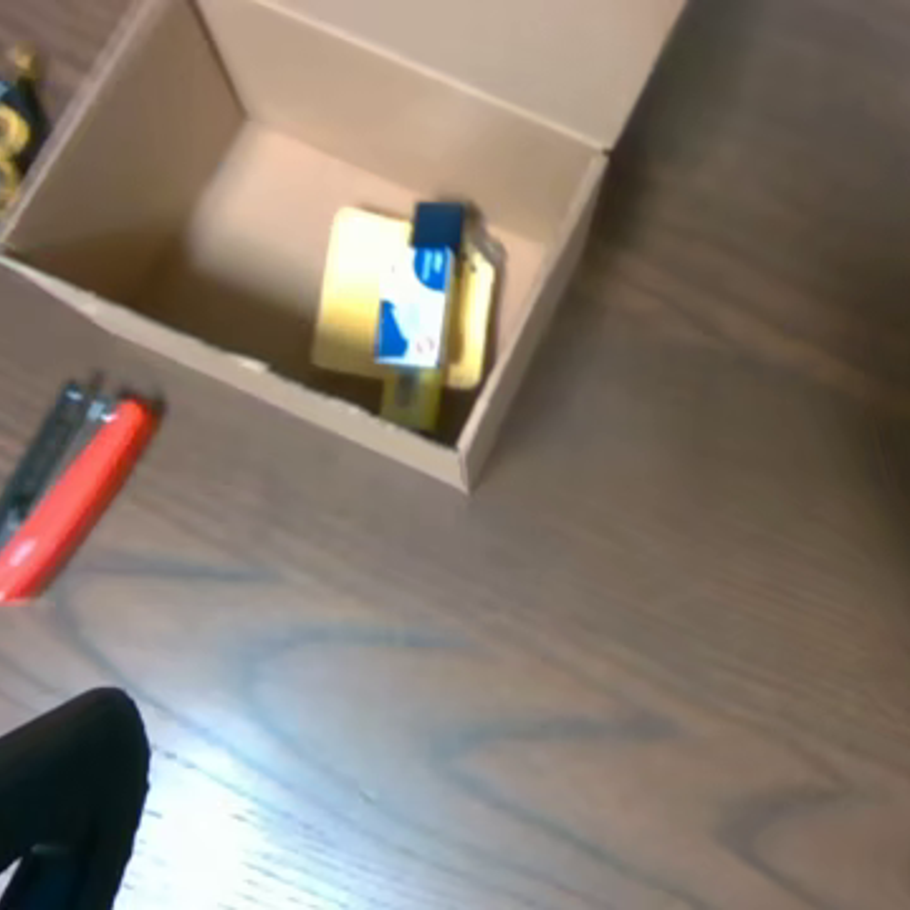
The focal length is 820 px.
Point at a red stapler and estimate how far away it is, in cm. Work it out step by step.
Position in the image: (94, 433)
Endpoints: (15, 467), (98, 516)
Apparent span = sqrt((98 - 15)^2 + (516 - 467)^2) = 96 px
Physical span ≈ 4.1 cm
Depth = focal length * physical span / apparent span = 820 * 4.1 / 96 = 35.0 cm
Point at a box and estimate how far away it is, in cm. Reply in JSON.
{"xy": [269, 112], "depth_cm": 40.6}
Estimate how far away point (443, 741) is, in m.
0.37
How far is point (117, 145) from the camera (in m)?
0.33
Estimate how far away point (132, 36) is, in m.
0.32
